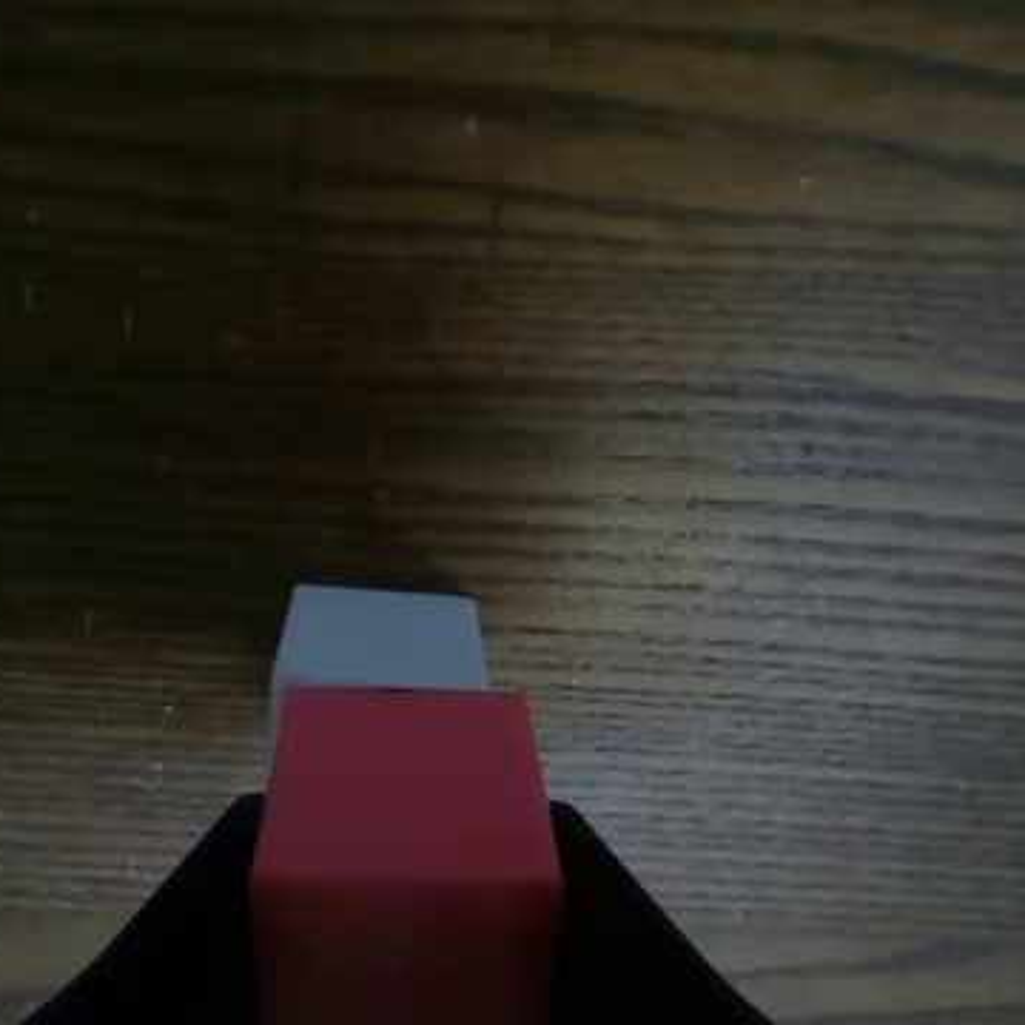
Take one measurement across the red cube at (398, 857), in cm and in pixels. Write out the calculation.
Real size ≈ 2.5 cm
Edge pixels: (257, 857), (556, 857)
Size in pixels = 556 - 257 = 299 px
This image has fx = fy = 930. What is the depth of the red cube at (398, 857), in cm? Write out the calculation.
Distance from the camera = focal length * real size / size in pixels = 930 * 2.5 / 299 = 7.8 cm
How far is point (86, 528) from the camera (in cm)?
12.8
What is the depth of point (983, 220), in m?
0.115
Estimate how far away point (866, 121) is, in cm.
11.2
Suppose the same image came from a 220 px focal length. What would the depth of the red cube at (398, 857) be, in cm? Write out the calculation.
Distance from the camera = focal length * real size / size in pixels = 220 * 2.5 / 299 = 1.8 cm
